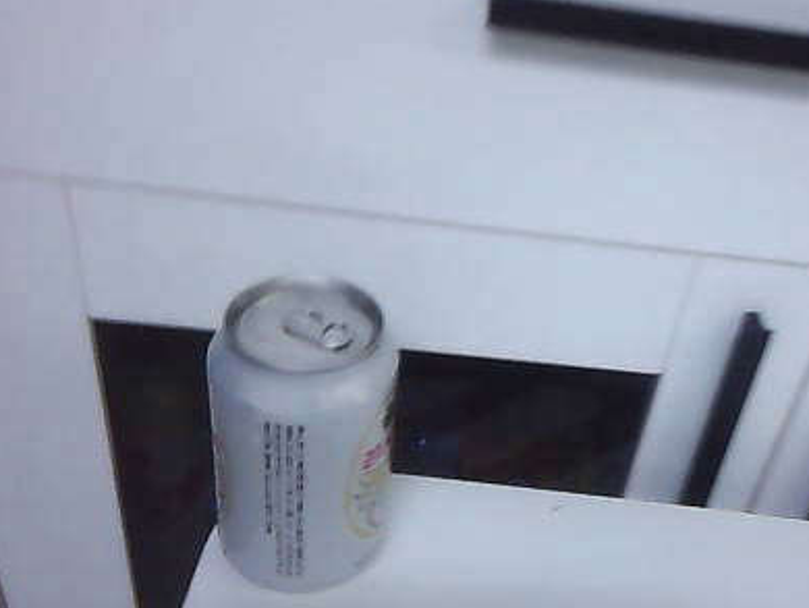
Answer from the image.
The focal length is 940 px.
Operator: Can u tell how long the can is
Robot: My estimate is 12.2 centimeters.
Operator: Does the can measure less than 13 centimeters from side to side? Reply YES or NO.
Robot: YES
